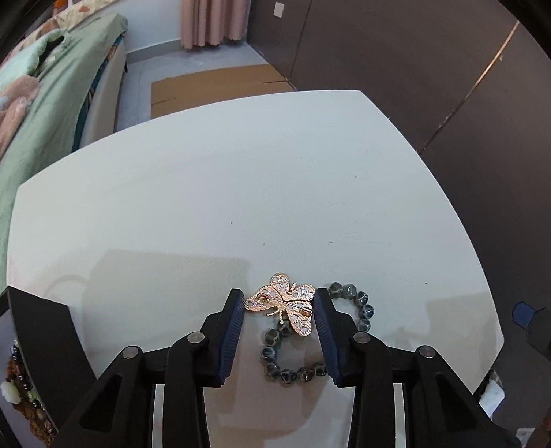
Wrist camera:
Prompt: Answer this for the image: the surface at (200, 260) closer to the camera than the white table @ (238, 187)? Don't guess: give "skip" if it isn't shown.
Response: yep

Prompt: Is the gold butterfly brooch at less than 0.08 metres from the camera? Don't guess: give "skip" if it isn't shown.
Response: nope

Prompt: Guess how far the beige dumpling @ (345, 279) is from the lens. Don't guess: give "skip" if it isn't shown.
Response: skip

